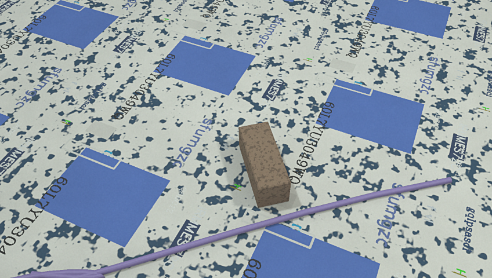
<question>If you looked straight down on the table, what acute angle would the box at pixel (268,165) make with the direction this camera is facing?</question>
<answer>13°</answer>
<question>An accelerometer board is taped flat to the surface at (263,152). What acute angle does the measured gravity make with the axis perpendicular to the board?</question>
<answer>0°</answer>
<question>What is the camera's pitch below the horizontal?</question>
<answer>50°</answer>
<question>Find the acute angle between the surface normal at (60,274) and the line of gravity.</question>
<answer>1°</answer>
